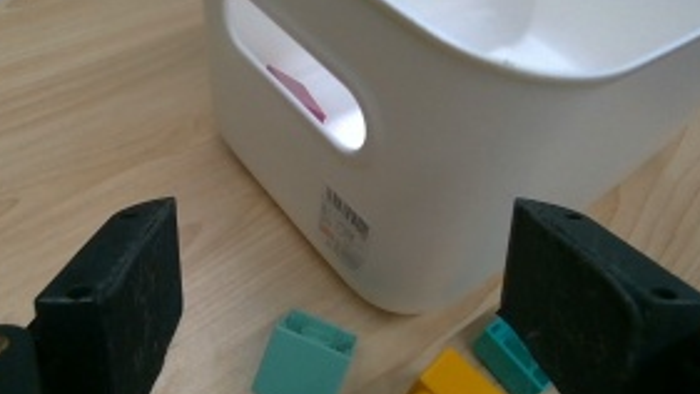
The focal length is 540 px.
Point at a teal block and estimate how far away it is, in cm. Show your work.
Position in the image: (305, 367)
Edge pixels: (264, 354), (343, 383)
Size in pixels = √((343 − 264)² + (383 − 354)²) = 84 px
Actual size ≈ 3.2 cm
Distance from the camera = focal length × actual size ÷ size in pixels = 540 × 3.2 ÷ 84 = 20.6 cm
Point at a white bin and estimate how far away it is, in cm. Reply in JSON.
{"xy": [601, 31], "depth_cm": 33.9}
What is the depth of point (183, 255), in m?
0.258
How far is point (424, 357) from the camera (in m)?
0.237
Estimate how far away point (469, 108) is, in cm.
13.6
